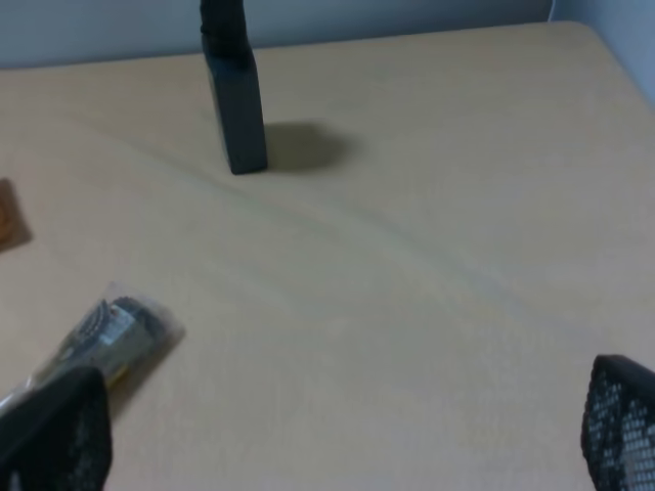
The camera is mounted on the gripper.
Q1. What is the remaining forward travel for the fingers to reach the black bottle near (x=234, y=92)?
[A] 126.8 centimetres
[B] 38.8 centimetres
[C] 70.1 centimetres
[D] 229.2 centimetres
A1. B

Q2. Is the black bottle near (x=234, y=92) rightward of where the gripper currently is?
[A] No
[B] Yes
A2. A

